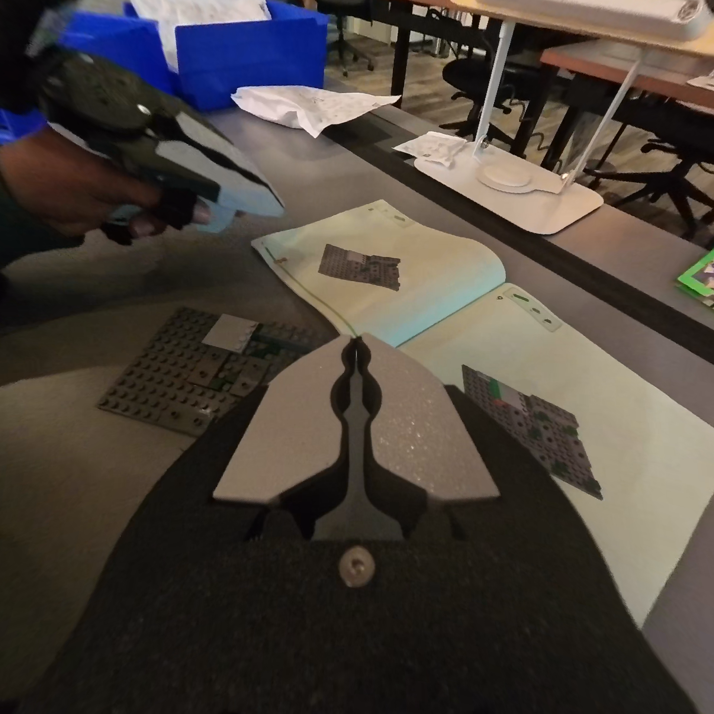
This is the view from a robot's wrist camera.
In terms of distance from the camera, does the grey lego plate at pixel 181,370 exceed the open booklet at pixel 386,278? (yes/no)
no
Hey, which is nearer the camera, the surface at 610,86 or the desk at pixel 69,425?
desk at pixel 69,425
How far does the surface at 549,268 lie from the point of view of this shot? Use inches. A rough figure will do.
12
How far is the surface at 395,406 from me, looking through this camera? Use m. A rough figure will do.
0.09
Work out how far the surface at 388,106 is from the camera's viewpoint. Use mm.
579
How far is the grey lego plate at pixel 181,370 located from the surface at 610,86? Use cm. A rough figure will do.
173
